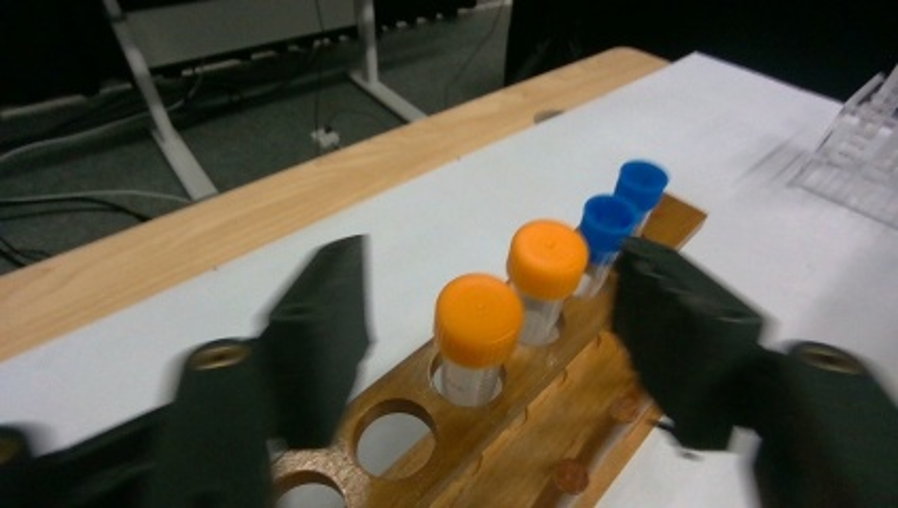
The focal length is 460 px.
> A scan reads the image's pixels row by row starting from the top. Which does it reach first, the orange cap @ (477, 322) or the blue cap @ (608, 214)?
the blue cap
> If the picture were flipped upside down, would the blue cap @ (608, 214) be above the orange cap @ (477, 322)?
no
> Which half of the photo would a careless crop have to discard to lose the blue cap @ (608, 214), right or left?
right
